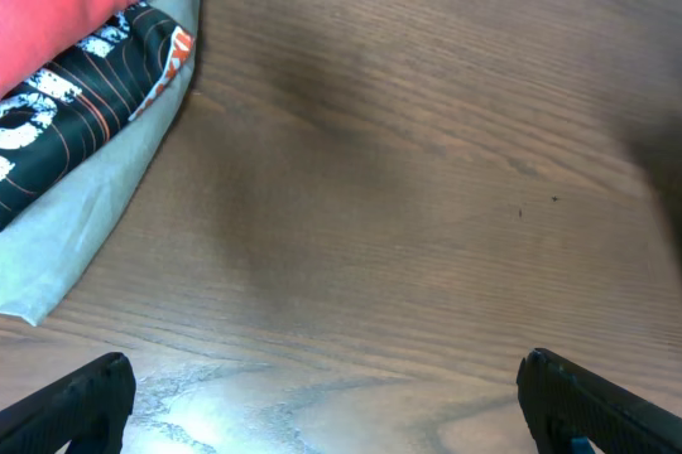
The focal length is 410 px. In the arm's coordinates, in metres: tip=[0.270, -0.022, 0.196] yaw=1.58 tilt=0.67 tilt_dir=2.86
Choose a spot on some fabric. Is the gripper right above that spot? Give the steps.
Fabric: at (9, 271)
Where the gripper would land: (262, 323)
Gap right in the picture ~ -0.153 m
Gap up in the picture ~ 0.031 m
Picture right, in the arm's axes = (cos(yaw), sin(yaw)) = (cos(1.58), sin(1.58)) = (-0.009, 1.000)
Picture up, in the arm's axes = (-sin(yaw), cos(yaw)) = (-1.000, -0.009)
Move = gap right * picture right + gap up * picture up = -0.153 * (-0.009, 1.000) + 0.031 * (-1.000, -0.009) = (-0.030, -0.153) m
Goal = tip + move = (0.270, -0.022) + (-0.030, -0.153) = (0.240, -0.175) m
Distance to move = sqrt((-0.030)**2 + (-0.153)**2) = 0.156 m
Lined up (within 0.02 m)? 0.156 >= 0.02, so no
